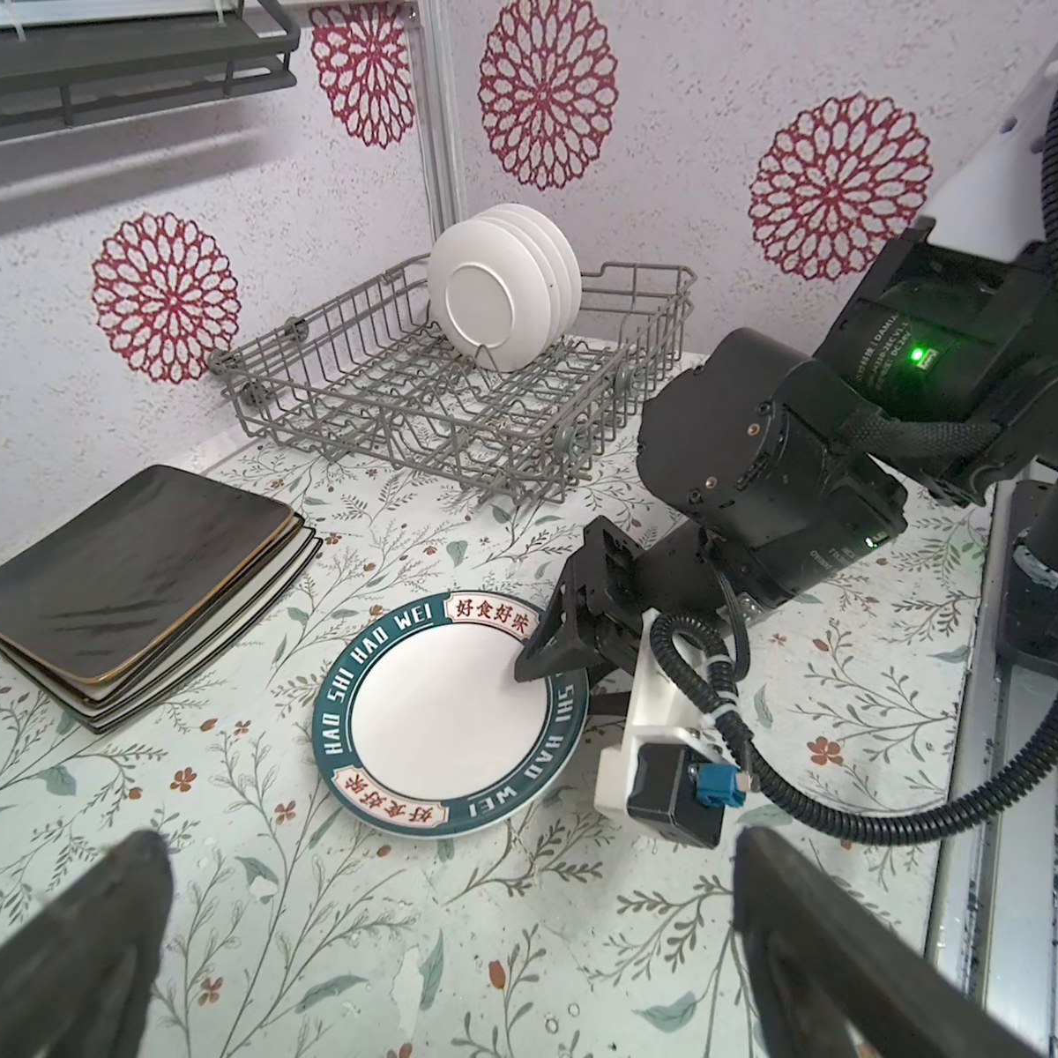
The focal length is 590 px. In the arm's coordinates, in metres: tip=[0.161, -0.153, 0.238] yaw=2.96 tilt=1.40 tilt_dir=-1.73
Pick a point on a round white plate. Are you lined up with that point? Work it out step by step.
Round white plate: pixel (442, 743)
Where the gripper would land if lowered vertically: below the picture
Gap right in the picture ≈ -0.041 m
Gap up in the picture ≈ 0.183 m
Picture right, in the arm's axes = (cos(yaw), sin(yaw)) = (cos(2.96), sin(2.96)) = (-0.984, 0.181)
Picture up, in the arm's axes = (-sin(yaw), cos(yaw)) = (-0.181, -0.984)
Move = gap right · picture right + gap up · picture up = -0.041 · (-0.984, 0.181) + 0.183 · (-0.181, -0.984) = (0.007, -0.187) m
New position = tip + move = (0.161, -0.153) + (0.007, -0.187) = (0.168, -0.340) m
Distance to move = √(0.007² + (-0.187)²) = 0.187 m
Lined up (within 0.02 m)? 0.187 ≥ 0.02, so no
